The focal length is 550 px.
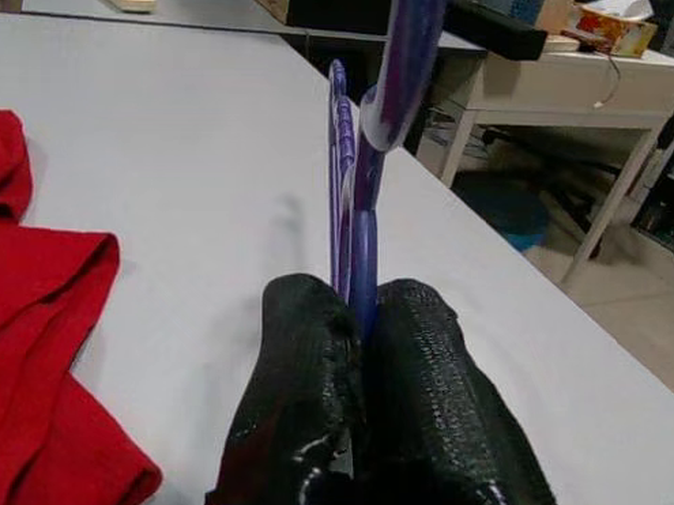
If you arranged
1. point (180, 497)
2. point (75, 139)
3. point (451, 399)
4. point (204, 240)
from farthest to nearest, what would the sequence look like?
point (75, 139)
point (204, 240)
point (180, 497)
point (451, 399)

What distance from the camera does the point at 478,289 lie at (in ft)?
1.104

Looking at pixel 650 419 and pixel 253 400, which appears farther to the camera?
pixel 650 419

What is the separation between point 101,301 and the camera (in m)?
0.260

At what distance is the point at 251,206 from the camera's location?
0.365 metres

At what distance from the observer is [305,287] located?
84 mm

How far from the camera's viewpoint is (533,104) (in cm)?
100.5

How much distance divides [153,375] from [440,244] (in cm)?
21.3

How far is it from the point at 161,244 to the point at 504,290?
0.207 m

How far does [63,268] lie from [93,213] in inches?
2.87

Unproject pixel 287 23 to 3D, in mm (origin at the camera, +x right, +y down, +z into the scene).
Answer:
(-74, -342, 815)

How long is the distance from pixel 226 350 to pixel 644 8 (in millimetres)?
1144

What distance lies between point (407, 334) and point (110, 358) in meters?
0.193

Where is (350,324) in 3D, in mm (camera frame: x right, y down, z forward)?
(2, 10, 80)

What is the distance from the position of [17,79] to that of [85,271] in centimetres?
30.6

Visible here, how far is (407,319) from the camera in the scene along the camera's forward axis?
7.9 centimetres

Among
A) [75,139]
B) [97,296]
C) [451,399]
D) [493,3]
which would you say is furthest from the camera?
[493,3]

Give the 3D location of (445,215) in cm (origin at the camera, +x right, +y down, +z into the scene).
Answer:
(8.0, -2.7, 40.8)

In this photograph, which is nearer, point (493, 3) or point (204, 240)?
point (204, 240)

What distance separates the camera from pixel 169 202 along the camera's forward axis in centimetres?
35.0

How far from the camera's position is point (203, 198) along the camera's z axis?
1.185 ft

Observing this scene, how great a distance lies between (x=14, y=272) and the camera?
246mm
